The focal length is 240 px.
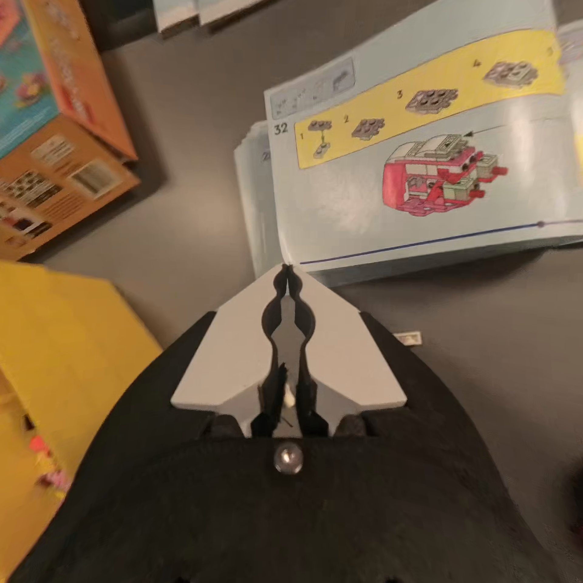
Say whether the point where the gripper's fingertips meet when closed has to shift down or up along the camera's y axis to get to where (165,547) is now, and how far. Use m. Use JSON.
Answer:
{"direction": "down", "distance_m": 0.056}

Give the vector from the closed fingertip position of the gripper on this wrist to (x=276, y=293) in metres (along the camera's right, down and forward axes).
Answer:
(-0.007, 0.016, -0.046)

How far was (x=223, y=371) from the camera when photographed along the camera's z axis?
0.239 ft

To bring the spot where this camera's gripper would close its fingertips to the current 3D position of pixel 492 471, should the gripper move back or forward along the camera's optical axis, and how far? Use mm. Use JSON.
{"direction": "back", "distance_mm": 100}

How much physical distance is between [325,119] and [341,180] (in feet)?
0.143

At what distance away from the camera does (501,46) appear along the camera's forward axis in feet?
0.380

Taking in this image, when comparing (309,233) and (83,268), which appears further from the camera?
(83,268)

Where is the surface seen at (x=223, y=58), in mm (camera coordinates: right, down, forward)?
(-56, -191, 201)

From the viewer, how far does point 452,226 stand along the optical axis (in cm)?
12.2

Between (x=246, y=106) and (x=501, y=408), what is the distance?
0.280 meters

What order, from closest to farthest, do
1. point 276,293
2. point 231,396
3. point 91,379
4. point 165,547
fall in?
point 165,547
point 231,396
point 276,293
point 91,379

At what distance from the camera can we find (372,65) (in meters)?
0.145

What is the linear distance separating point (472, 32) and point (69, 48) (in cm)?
27.8

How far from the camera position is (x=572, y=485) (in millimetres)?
142

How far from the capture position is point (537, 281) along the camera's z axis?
0.148 m

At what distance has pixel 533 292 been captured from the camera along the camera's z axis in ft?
0.488

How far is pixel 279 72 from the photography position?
0.190 metres

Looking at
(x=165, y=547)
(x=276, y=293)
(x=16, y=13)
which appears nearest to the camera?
(x=165, y=547)

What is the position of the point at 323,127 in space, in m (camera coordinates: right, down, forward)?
(0.020, -0.104, 0.155)

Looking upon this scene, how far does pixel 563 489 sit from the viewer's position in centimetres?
14.3

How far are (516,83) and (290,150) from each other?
0.117m

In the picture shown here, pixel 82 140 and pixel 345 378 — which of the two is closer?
pixel 345 378

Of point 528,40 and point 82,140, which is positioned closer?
point 528,40

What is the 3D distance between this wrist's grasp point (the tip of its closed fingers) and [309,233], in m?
0.025

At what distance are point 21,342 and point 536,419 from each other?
0.296m

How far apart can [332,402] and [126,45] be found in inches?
13.40

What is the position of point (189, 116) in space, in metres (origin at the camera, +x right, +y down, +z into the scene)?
(-0.086, -0.148, 0.208)
